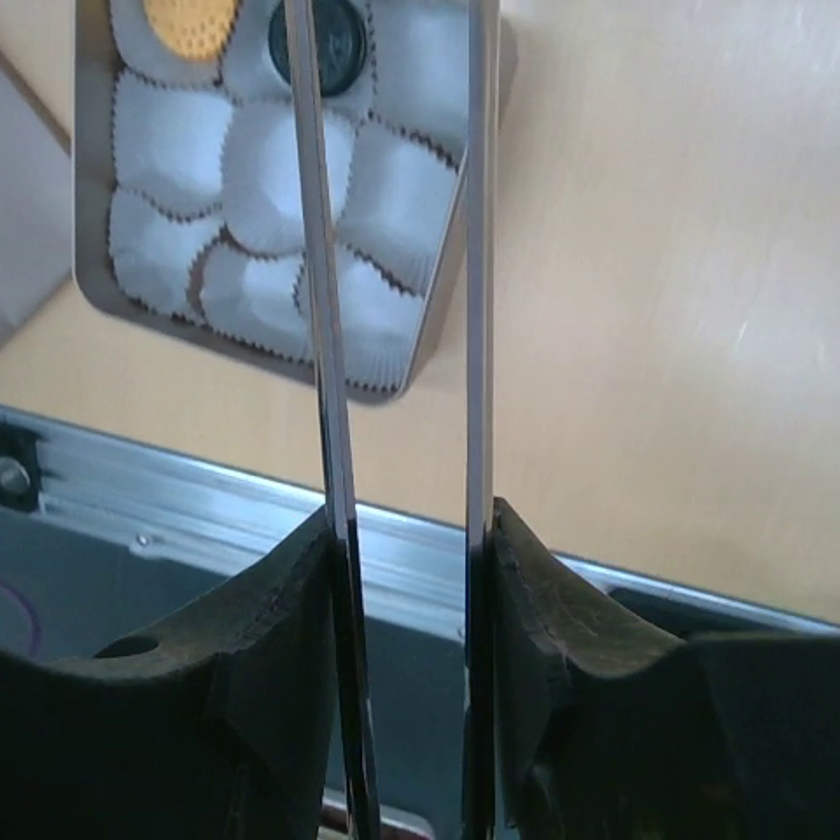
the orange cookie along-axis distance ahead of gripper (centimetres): 27.1
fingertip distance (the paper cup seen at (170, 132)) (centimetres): 29.5
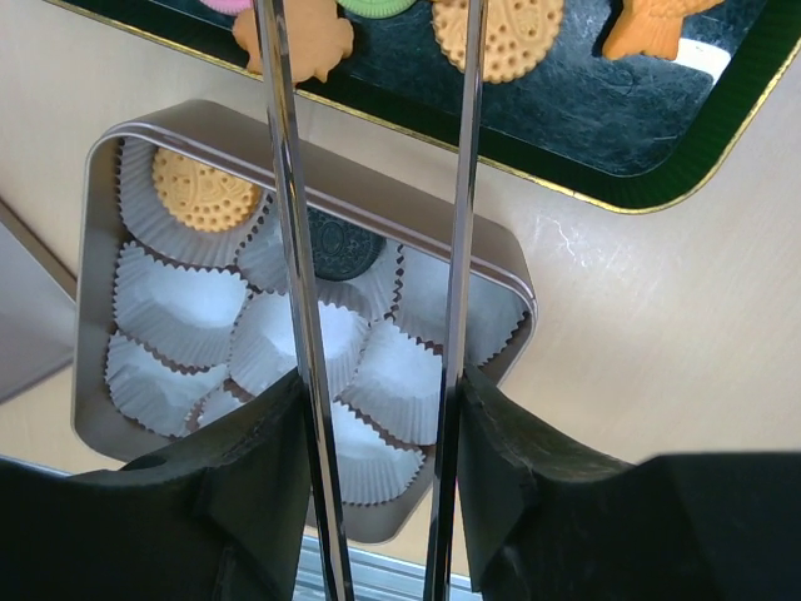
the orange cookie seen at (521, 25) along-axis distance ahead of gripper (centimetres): 11.3
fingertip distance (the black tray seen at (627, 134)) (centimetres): 14.7
